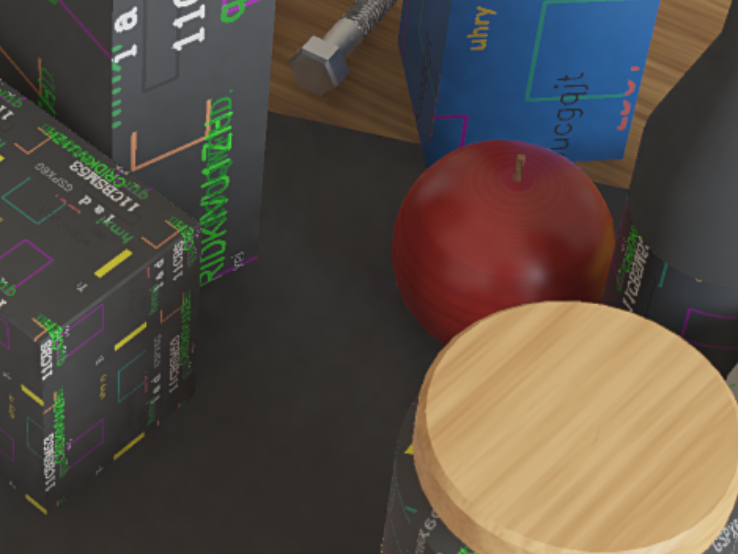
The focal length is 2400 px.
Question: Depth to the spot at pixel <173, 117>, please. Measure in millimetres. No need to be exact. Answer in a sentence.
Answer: The spot at pixel <173, 117> has a depth from the camera of 736 millimeters.

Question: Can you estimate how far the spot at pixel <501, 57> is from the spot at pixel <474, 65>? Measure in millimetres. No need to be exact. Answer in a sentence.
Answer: The 3D distance between the spot at pixel <474, 65> and the spot at pixel <501, 57> comes to 9 millimeters.

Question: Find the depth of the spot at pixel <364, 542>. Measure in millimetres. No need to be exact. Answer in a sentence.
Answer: The z-distance from the camera to the spot at pixel <364, 542> is 744 millimeters.

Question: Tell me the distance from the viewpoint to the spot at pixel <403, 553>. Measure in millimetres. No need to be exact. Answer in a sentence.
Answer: The range from the camera to the spot at pixel <403, 553> is 605 millimeters.

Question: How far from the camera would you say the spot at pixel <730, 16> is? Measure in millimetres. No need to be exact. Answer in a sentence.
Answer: The depth of the spot at pixel <730, 16> is 633 millimeters.

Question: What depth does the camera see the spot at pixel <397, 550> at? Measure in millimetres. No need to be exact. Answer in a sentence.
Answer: The spot at pixel <397, 550> sits 610 millimeters from the camera.

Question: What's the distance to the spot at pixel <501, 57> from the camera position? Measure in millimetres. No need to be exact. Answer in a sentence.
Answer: The distance between the camera and the spot at pixel <501, 57> comes out to 815 millimeters.

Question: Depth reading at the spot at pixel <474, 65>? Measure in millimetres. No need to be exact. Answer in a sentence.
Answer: Looking through the camera, the spot at pixel <474, 65> is about 815 millimeters away.

